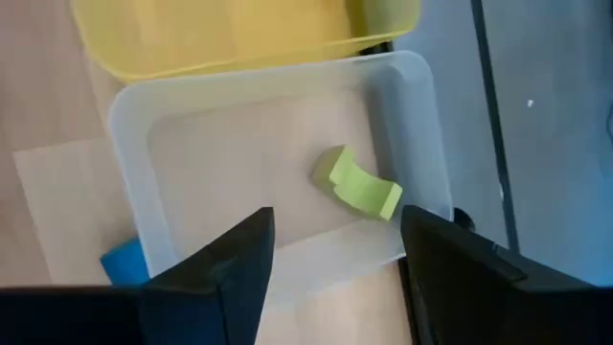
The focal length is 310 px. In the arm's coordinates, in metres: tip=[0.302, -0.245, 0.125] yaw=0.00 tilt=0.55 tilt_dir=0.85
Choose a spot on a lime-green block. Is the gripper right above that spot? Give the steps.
Lime-green block: at (362, 185)
Going straight down, the gripper lands at: (254, 205)
Offset right in the picture: about 0.080 m
Offset up in the picture: about 0.015 m
Picture right, in the arm's axes = (cos(yaw), sin(yaw)) = (cos(0.00), sin(0.00)) = (1.000, 0.000)
Picture up, in the arm's axes = (-sin(yaw), cos(yaw)) = (0.000, 1.000)
Move = offset right * picture right + offset up * picture up = 0.080 * (1.000, 0.000) + 0.015 * (0.000, 1.000) = (0.080, 0.015) m
New position = tip + move = (0.302, -0.245) + (0.080, 0.015) = (0.382, -0.230) m
Length of the move = sqrt(0.080^2 + 0.015^2) = 0.081 m
Lined up (within 0.02 m)? 0.081 >= 0.02, so no
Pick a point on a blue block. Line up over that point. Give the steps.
Blue block: at (122, 261)
Going straight down, the gripper lands at: (254, 205)
Offset right in the picture: about -0.080 m
Offset up in the picture: about -0.029 m
Picture right, in the arm's axes = (cos(yaw), sin(yaw)) = (cos(0.00), sin(0.00)) = (1.000, 0.000)
Picture up, in the arm's axes = (-sin(yaw), cos(yaw)) = (0.000, 1.000)
Move = offset right * picture right + offset up * picture up = -0.080 * (1.000, 0.000) + (-0.029) * (0.000, 1.000) = (-0.080, -0.029) m
New position = tip + move = (0.302, -0.245) + (-0.080, -0.029) = (0.222, -0.274) m
Length of the move = sqrt((-0.080)^2 + (-0.029)^2) = 0.085 m
Lined up before moving (within 0.02 m)? 0.085 >= 0.02, so no
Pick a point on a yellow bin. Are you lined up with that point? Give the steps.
Yellow bin: at (239, 28)
Going straight down, the gripper lands at: (254, 205)
Offset right in the picture: about -0.014 m
Offset up in the picture: about 0.126 m
Picture right, in the arm's axes = (cos(yaw), sin(yaw)) = (cos(0.00), sin(0.00)) = (1.000, 0.000)
Picture up, in the arm's axes = (-sin(yaw), cos(yaw)) = (0.000, 1.000)
Move = offset right * picture right + offset up * picture up = -0.014 * (1.000, 0.000) + 0.126 * (0.000, 1.000) = (-0.014, 0.126) m
New position = tip + move = (0.302, -0.245) + (-0.014, 0.126) = (0.288, -0.119) m
Length of the move = sqrt((-0.014)^2 + 0.126^2) = 0.127 m
Lined up (within 0.02 m)? 0.127 >= 0.02, so no
